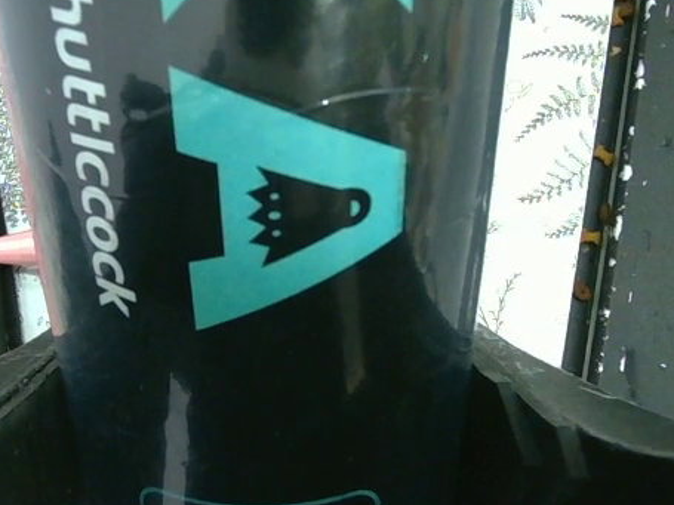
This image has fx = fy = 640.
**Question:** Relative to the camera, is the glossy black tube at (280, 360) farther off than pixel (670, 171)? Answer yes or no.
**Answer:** No

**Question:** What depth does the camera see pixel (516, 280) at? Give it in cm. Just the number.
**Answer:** 28.7

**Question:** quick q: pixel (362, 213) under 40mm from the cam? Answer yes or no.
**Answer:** No

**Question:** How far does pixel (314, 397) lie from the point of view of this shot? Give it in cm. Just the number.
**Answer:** 7.5

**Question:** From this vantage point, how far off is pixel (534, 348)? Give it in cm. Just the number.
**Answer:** 28.0

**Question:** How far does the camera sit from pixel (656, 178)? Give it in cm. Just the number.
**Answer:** 28.8

